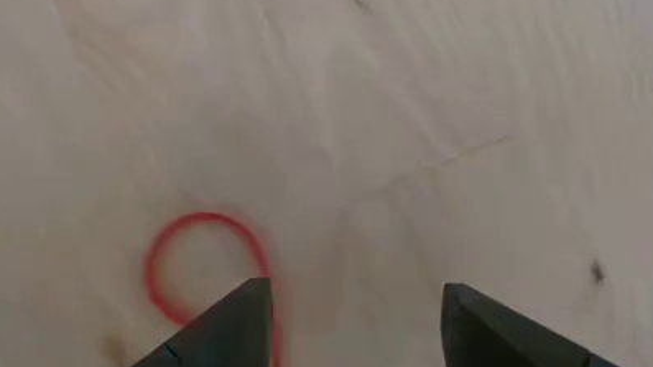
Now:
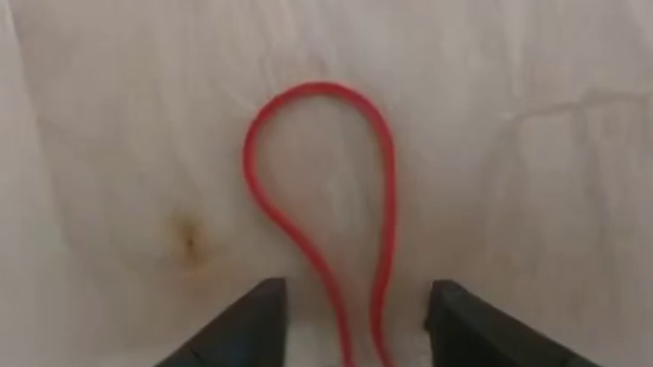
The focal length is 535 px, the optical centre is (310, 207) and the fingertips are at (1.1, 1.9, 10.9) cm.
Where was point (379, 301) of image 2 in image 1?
[277, 365]
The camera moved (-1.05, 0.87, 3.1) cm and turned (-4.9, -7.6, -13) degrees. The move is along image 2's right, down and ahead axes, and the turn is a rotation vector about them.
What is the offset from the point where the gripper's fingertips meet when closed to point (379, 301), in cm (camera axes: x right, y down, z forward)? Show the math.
In image 1: (277, 365)
Lens distortion: small
With the camera's turn undone = (277, 365) rotated by (4.9, 7.6, 13) degrees = (319, 313)
Disparity in x = 319 - 379 = -60 px
Pixels from centre = 319 - 310 = 9 px
Depth = (focal length * move right - pixels from centre * move ahead) / disparity = (535 * (-1.05) - 9 * 3.1) / (-60) = (-561.75 - 27.9) / (-60) = -589.65 / (-60) = 9.8 cm
Right of the camera = (x - centre x) * depth / focal length = (379 - 310) * 9.8 / 535 = 1.3 cm
Down from the camera = (y - centre y) * depth / focal length = (301 - 207) * 9.8 / 535 = 1.7 cm
From the fingertips = (right, down, depth) - fingertips = (1.3, 1.7, 9.8) - (1.1, 1.9, 10.9) = (0.2, -0.2, -1.1) cm
Is that point where the fingertips would close? yes
